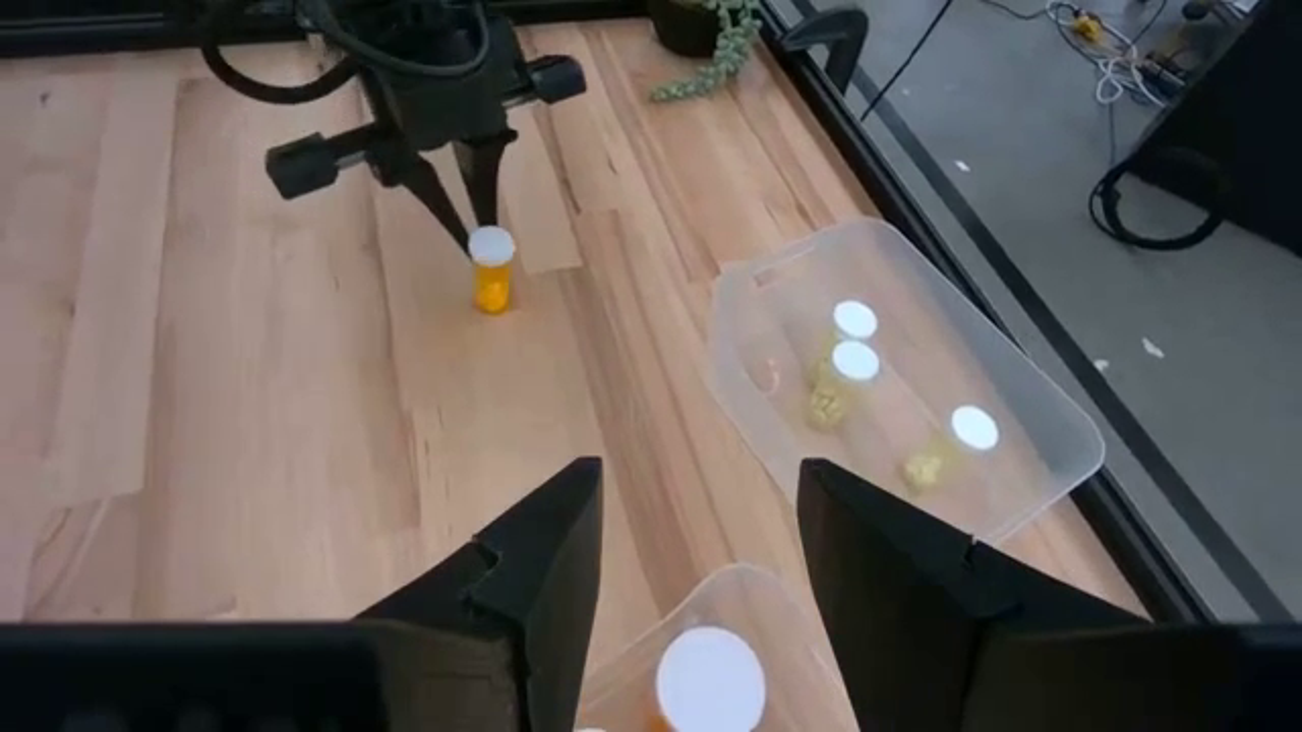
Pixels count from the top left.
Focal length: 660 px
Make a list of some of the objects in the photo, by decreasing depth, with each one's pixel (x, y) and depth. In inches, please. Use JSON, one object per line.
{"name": "clear plastic bin", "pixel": [770, 328], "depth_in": 18.2}
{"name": "clear bottle with white cap", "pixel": [851, 320], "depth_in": 15.3}
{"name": "clear bottle with white cap", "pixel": [853, 367], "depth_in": 14.6}
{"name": "clear bottle with white cap", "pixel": [971, 430], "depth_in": 14.0}
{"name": "clear plastic bin", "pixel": [804, 688], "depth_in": 13.3}
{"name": "clear bottle with white cap", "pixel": [708, 678], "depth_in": 10.5}

